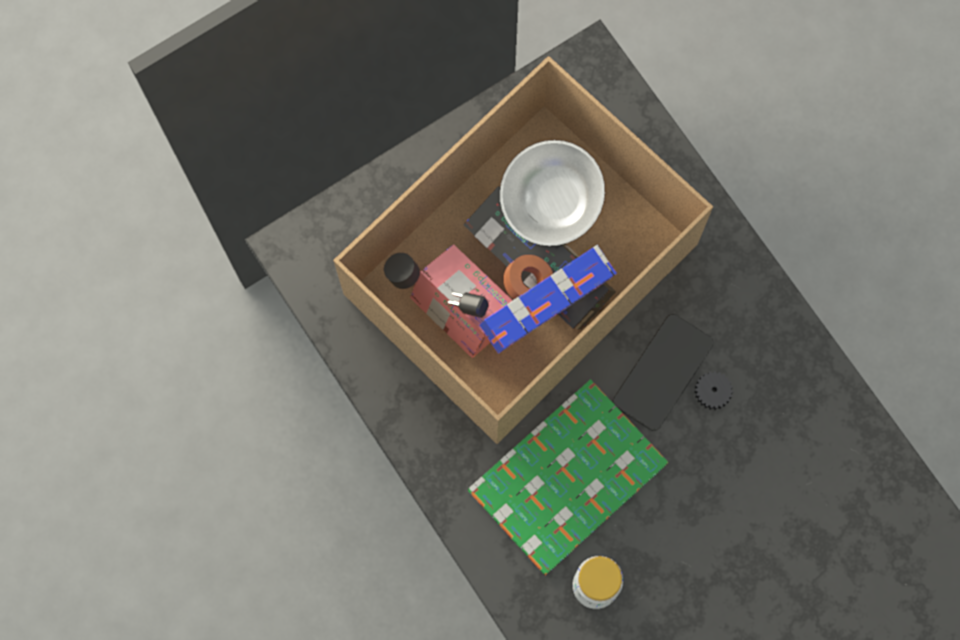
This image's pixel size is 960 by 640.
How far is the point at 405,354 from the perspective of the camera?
2.39 m

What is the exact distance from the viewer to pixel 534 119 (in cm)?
247.6

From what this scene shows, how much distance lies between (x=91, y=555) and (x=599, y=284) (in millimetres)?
1393

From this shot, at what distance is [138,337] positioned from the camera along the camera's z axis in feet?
10.97

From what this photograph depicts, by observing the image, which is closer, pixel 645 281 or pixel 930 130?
pixel 645 281

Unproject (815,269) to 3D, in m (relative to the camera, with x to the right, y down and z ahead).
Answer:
(0.652, -0.098, 3.375)

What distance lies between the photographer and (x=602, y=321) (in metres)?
2.27

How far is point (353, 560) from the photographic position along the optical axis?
127.51 inches

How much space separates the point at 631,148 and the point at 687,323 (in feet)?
0.85

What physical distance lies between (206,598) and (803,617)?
1.32m

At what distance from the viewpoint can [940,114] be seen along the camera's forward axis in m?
3.45

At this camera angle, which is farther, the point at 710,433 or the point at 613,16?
the point at 613,16

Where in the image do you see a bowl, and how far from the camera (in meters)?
(552, 193), 2.349 meters

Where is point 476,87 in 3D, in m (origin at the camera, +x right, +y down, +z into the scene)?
(-0.006, -0.421, 3.145)

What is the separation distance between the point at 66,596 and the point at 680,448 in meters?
1.39

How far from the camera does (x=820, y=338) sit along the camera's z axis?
94.46 inches

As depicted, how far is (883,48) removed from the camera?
11.440 feet

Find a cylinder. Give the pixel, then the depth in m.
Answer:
[401, 270], 2.311 m
